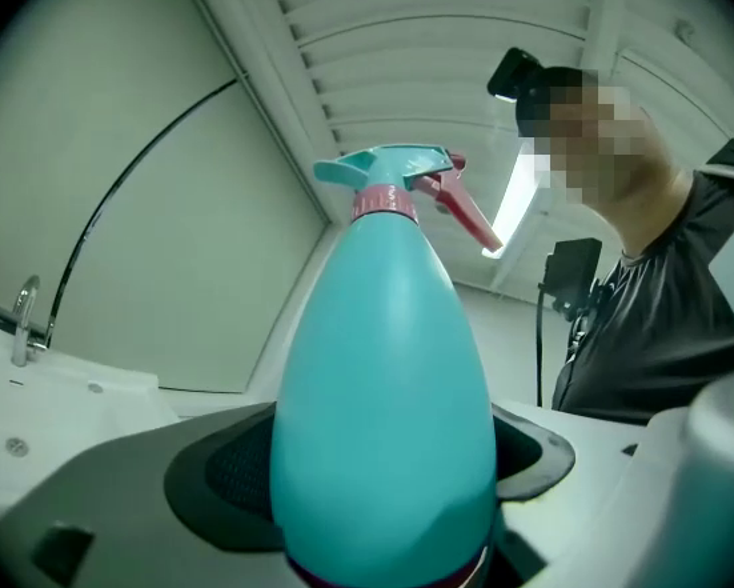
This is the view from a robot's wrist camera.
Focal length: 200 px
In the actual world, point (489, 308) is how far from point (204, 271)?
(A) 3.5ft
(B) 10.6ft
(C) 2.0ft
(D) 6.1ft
(B) 10.6ft
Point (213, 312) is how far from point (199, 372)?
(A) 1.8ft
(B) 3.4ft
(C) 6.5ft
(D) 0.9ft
(A) 1.8ft
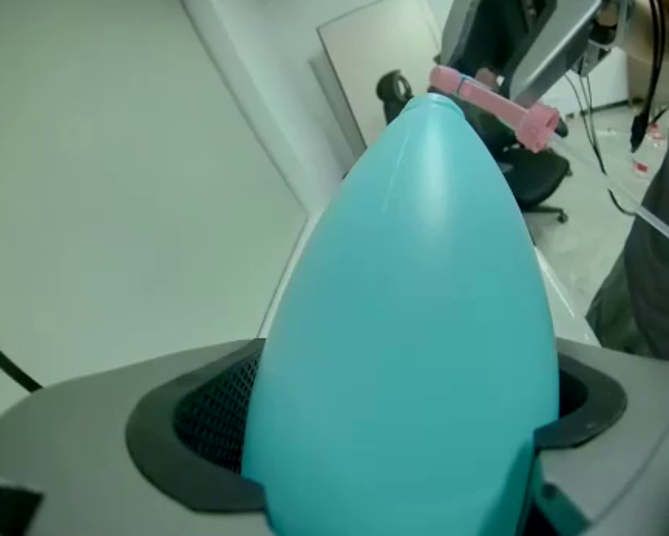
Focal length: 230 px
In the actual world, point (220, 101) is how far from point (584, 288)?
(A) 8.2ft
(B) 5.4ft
(A) 8.2ft
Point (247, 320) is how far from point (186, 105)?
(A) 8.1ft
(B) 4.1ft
(B) 4.1ft
